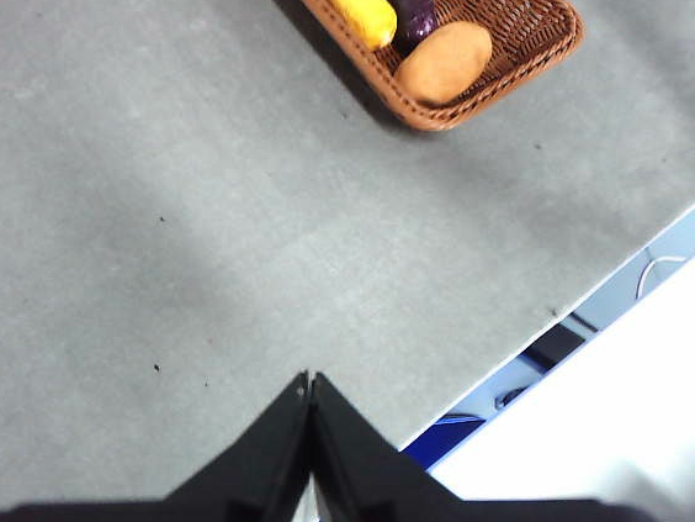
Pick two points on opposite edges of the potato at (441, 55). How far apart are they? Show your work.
True span ≈ 5.7 cm
Endpoints: (425, 39), (470, 84)
Span in the image = √((470 − 425)² + (84 − 39)²) = 64 px
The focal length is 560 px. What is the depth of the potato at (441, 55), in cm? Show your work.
Distance from the camera = focal length × true span / span in the image = 560 × 5.7 / 64 = 49.9 cm
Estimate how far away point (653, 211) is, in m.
0.508
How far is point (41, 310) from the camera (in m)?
0.417
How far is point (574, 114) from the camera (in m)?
0.537
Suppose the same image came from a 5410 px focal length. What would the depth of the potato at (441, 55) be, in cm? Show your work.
Distance from the camera = focal length × true span / span in the image = 5410 × 5.7 / 64 = 481.8 cm
